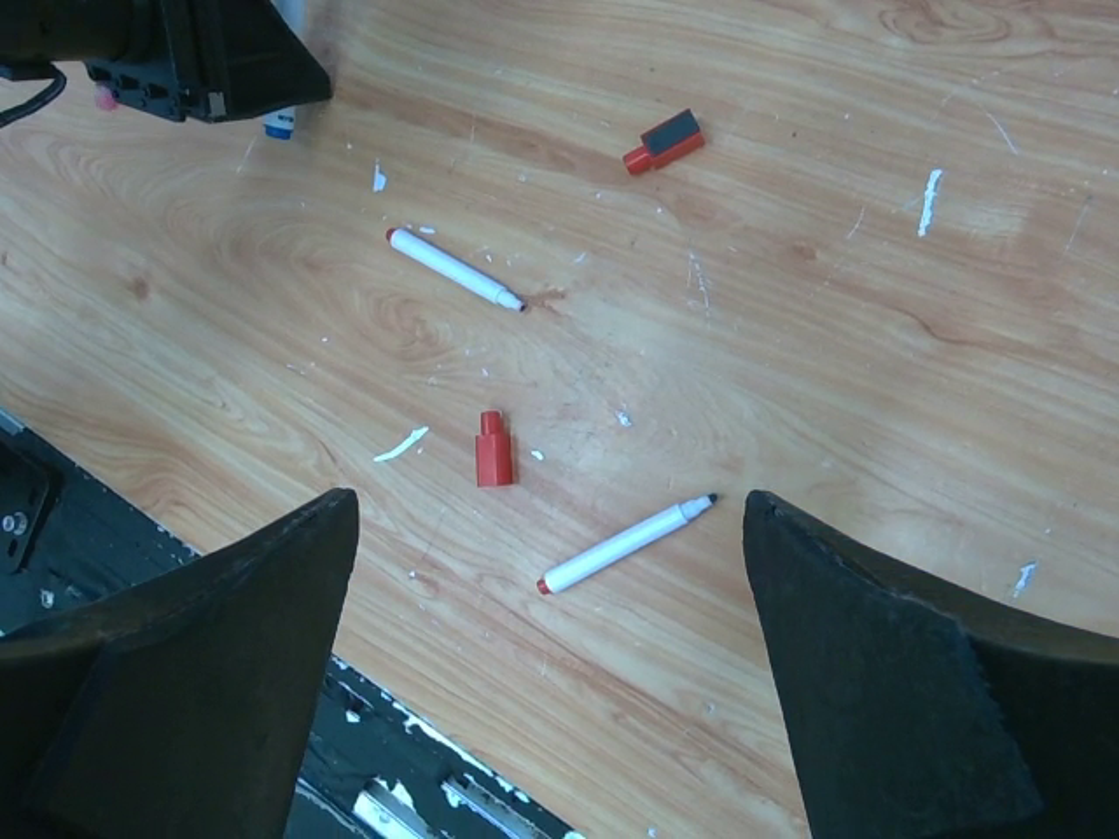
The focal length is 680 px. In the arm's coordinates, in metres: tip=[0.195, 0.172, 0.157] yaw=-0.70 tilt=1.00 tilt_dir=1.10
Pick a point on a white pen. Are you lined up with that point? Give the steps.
White pen: at (670, 520)
Spot straight below the gripper: (657, 493)
Offset right in the image ≈ 0.007 m
Offset up in the image ≈ -0.011 m
Image right, in the arm's axes = (cos(yaw), sin(yaw)) = (cos(-0.70), sin(-0.70)) = (0.765, -0.644)
Image up, in the arm's axes = (-sin(yaw), cos(yaw)) = (0.644, 0.765)
Move = offset right · image right + offset up · image up = 0.007 · (0.765, -0.644) + (-0.011) · (0.644, 0.765) = (-0.002, -0.013) m
Goal = tip + move = (0.195, 0.172) + (-0.002, -0.013) = (0.193, 0.159) m
Distance to move = √((-0.002)² + (-0.013)²) = 0.013 m
Lined up (within 0.02 m)? 0.013 < 0.02, so yes
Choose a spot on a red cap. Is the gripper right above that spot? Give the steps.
Red cap: at (492, 444)
Spot straight below the gripper: (657, 493)
Offset right in the image ≈ -0.071 m
Offset up in the image ≈ 0.021 m
Image right, in the arm's axes = (cos(yaw), sin(yaw)) = (cos(-0.70), sin(-0.70)) = (0.765, -0.644)
Image up, in the arm's axes = (-sin(yaw), cos(yaw)) = (0.644, 0.765)
Move = offset right · image right + offset up · image up = -0.071 · (0.765, -0.644) + 0.021 · (0.644, 0.765) = (-0.041, 0.062) m
Goal = tip + move = (0.195, 0.172) + (-0.041, 0.062) = (0.154, 0.234) m
Distance to move = √((-0.041)² + 0.062²) = 0.074 m
Lined up (within 0.02 m)? 0.074 ≥ 0.02, so no
